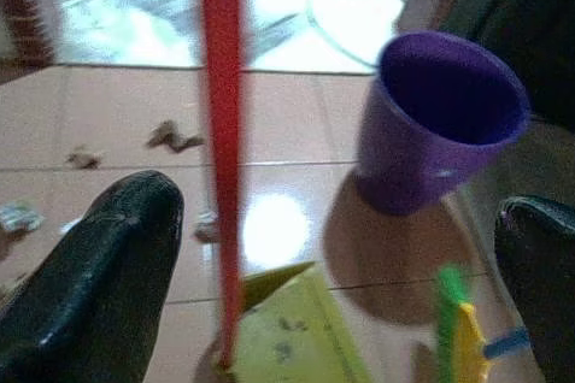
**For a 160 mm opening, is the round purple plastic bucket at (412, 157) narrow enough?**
Nope.

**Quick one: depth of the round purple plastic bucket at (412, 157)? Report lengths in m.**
0.821

